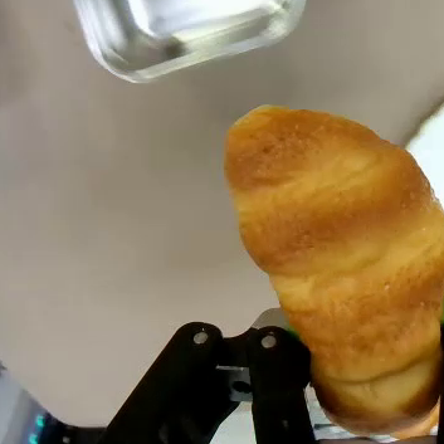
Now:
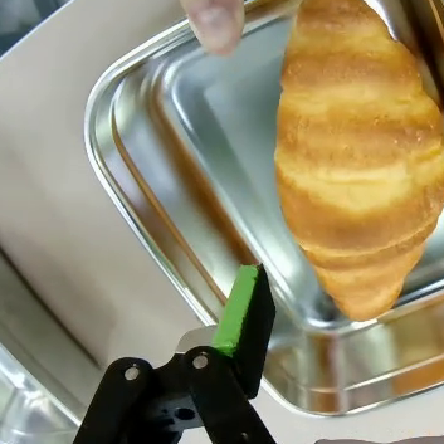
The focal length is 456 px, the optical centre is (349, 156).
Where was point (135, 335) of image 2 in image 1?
[21, 51]
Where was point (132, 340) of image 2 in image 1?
[18, 58]
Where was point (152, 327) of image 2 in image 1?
[35, 42]
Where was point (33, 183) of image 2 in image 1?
out of view
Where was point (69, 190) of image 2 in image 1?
out of view
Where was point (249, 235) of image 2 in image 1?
out of view
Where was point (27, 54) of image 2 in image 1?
out of view
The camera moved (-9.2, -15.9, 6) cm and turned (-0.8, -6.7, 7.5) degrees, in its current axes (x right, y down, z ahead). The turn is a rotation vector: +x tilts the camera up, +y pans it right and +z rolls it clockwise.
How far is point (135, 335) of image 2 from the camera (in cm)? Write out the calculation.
Same point in image 1: (21, 51)
Lens distortion: too large to triangulate
Estimated depth ≈ 23.9 cm
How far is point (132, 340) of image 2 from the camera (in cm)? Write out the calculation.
Same point in image 1: (18, 58)
Lens distortion: too large to triangulate
Estimated depth ≈ 24.2 cm
